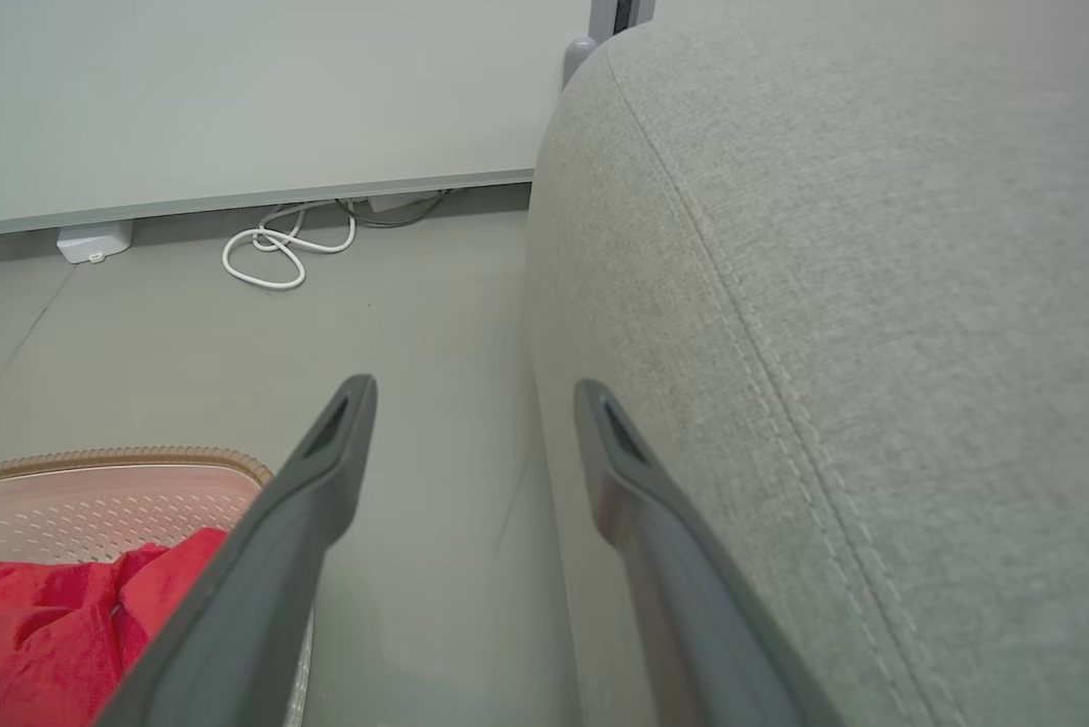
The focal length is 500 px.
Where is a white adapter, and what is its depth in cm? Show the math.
Position in the image: (95, 239)
Opposite edges: (58, 247), (130, 239)
Size in pixels = √((130 − 58)² + (247 − 239)²) = 72 px
Real size ≈ 10.0 cm
Distance = focal length × real size ÷ size in pixels = 500 × 10.0 ÷ 72 = 69.4 cm
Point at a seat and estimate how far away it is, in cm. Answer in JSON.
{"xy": [853, 310], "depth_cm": 14.4}
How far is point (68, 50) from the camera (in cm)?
53.2
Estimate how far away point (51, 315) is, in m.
0.67
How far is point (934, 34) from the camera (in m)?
0.24
